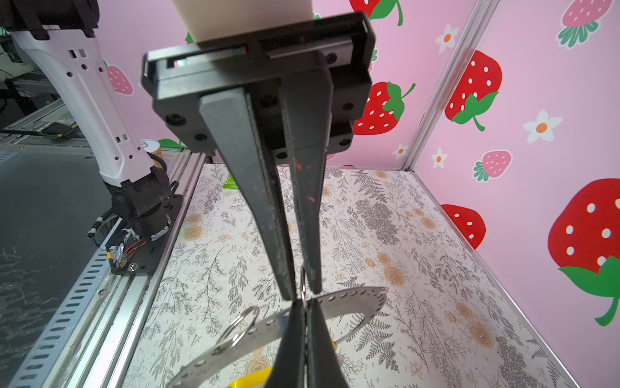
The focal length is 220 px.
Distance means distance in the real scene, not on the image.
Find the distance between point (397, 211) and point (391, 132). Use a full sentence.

Point (397, 211) and point (391, 132) are 28.4 cm apart.

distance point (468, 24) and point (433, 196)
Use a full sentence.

The distance of point (468, 24) from point (433, 196) is about 46.3 cm.

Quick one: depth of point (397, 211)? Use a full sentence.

The picture puts point (397, 211) at a depth of 62.9 cm.

